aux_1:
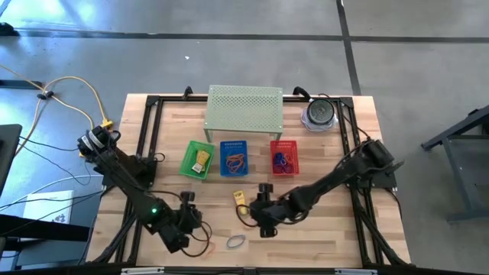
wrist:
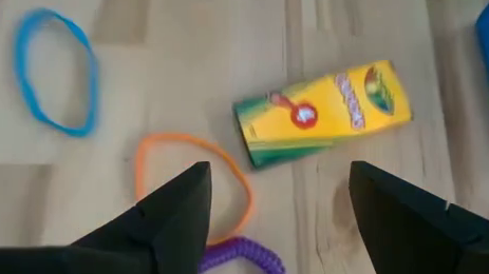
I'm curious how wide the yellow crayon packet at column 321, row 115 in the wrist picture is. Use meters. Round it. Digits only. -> 0.04
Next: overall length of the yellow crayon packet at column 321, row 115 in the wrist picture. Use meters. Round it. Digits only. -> 0.10
